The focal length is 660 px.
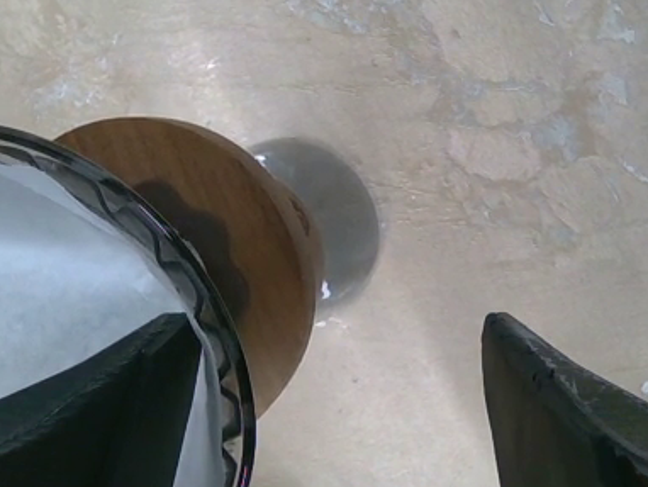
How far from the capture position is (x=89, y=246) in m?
0.14

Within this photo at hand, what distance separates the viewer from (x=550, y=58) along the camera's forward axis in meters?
0.29

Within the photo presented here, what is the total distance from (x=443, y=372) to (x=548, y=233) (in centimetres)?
8.5

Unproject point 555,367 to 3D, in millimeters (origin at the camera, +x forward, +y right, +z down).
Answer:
(105, 38, 20)

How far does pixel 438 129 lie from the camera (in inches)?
11.97

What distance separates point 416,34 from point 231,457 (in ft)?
0.72

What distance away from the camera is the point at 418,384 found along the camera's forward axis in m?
0.33

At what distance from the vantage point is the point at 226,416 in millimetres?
142

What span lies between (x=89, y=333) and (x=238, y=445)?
4.0 centimetres

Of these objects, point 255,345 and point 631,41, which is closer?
point 255,345

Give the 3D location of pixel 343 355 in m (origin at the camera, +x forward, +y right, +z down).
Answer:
(0.335, 0.010, 0.056)

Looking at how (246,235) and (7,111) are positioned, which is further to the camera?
(7,111)

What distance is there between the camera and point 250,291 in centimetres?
17.4

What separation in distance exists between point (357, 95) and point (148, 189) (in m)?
0.15

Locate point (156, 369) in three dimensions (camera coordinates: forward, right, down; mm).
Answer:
(121, -30, 22)

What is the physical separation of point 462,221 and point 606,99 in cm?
8.5

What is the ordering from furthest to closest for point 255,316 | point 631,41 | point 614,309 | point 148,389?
point 614,309 > point 631,41 > point 255,316 > point 148,389

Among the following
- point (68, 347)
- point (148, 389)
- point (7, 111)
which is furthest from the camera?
point (7, 111)

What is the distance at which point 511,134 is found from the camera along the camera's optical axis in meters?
0.30

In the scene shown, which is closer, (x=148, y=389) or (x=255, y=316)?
(x=148, y=389)

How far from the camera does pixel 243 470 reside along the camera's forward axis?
0.15m

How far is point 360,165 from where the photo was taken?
31.6 centimetres

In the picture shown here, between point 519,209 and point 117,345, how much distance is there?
0.22 metres
